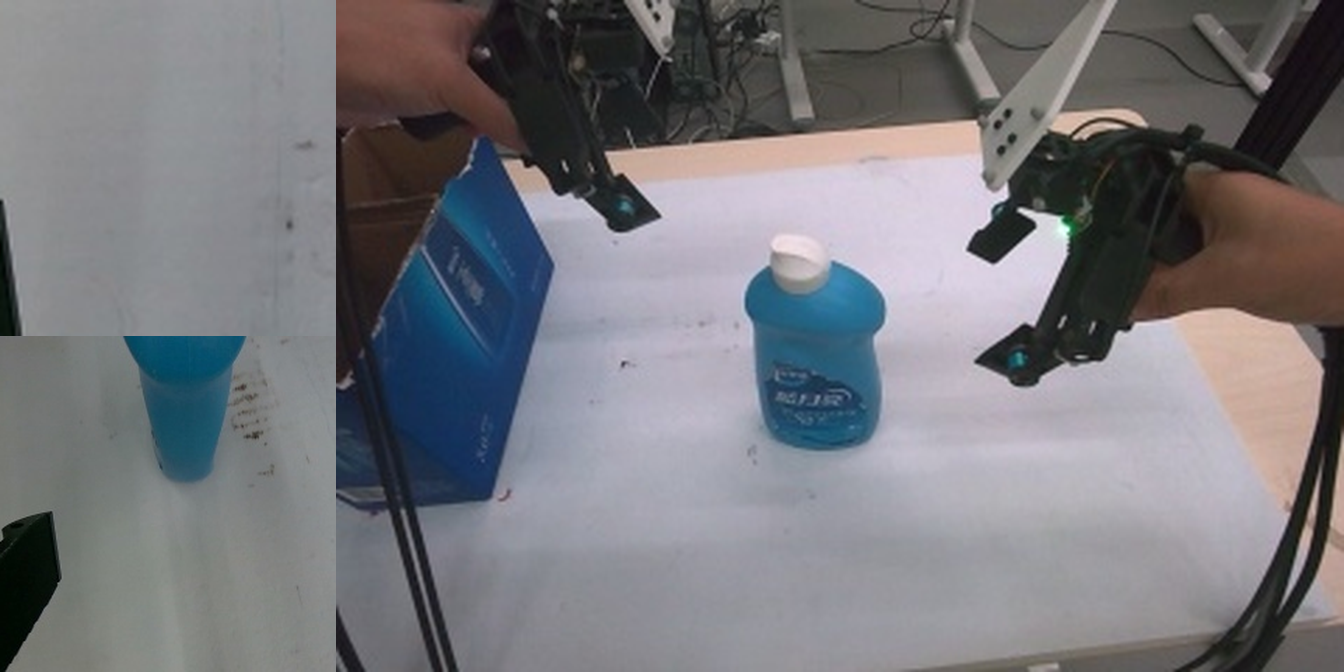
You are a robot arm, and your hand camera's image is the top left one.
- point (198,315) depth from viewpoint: 266mm
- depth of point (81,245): 277mm
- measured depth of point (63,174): 280mm
